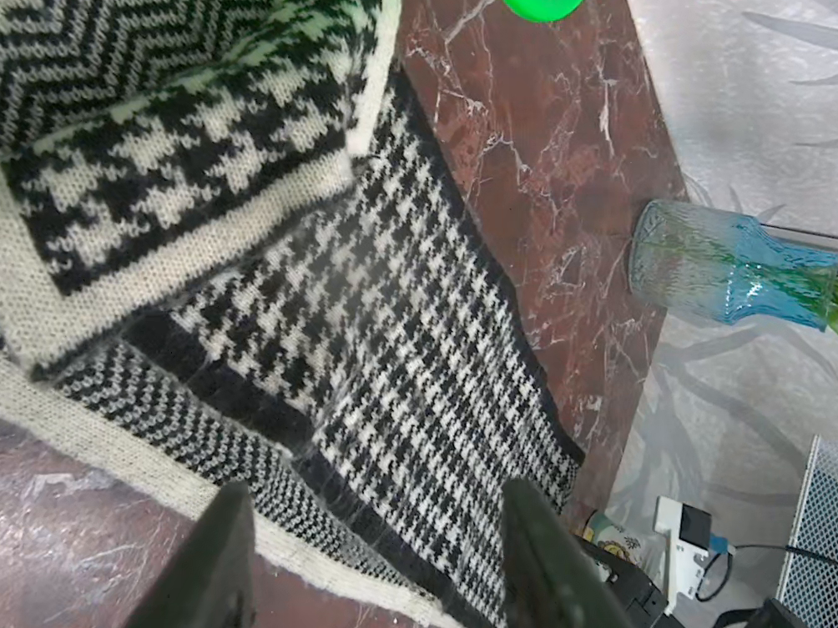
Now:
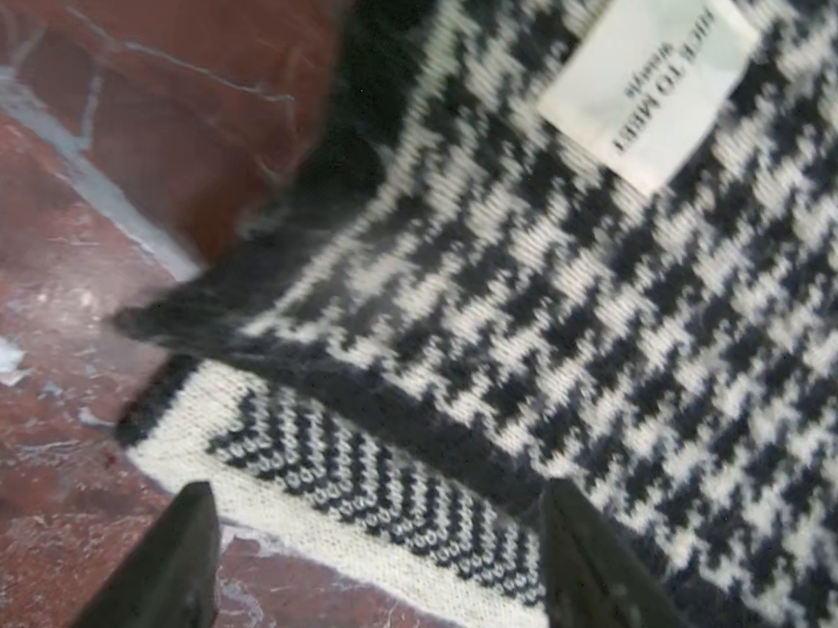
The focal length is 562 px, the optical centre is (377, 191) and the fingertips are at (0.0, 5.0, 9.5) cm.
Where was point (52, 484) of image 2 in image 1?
out of view
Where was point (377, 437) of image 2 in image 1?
[144, 354]
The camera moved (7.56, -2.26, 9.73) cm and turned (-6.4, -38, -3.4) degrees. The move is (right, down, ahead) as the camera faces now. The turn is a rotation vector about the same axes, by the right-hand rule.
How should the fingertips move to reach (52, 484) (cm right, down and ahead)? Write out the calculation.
Match in image 1: out of view, so can't triangulate
Estimated depth ≈ 15.9 cm
Right of the camera ≈ -9.2 cm
Down from the camera ≈ 7.8 cm
From the fingertips = (right, down, depth) - fingertips = (-9.2, 7.8, 15.9) - (0.0, 5.0, 9.5) = (-9.2, 2.8, 6.4) cm
Between the fingers? no
